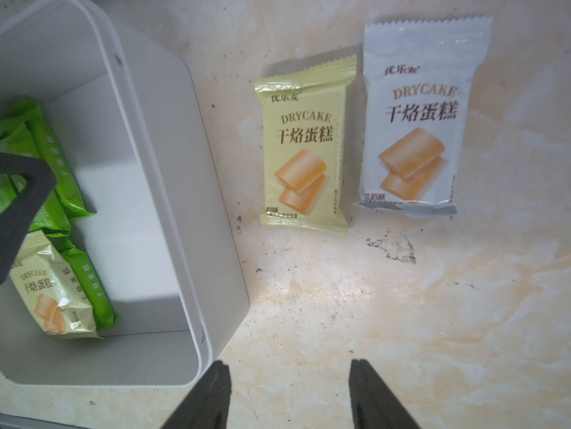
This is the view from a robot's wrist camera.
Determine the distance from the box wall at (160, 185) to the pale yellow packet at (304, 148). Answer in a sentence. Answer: The box wall at (160, 185) and the pale yellow packet at (304, 148) are 73 mm apart.
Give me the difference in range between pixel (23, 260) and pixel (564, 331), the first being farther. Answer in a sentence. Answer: The front-to-back separation from pixel (564, 331) back to pixel (23, 260) is 52 mm.
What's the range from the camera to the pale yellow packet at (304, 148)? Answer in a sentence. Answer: From the lens, the pale yellow packet at (304, 148) is about 132 mm away.
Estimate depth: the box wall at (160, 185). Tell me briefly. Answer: The depth at the box wall at (160, 185) is 112 mm.
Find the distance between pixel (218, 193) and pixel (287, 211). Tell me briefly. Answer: Pixel (218, 193) and pixel (287, 211) sit about 51 mm from each other.
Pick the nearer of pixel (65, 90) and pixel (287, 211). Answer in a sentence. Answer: Pixel (65, 90) and pixel (287, 211) differ in depth, and the closer of them is pixel (287, 211).
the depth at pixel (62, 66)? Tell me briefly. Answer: The distance from the camera to pixel (62, 66) is 146 mm.
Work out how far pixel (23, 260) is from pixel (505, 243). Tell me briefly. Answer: Pixel (23, 260) and pixel (505, 243) sit about 315 mm from each other.
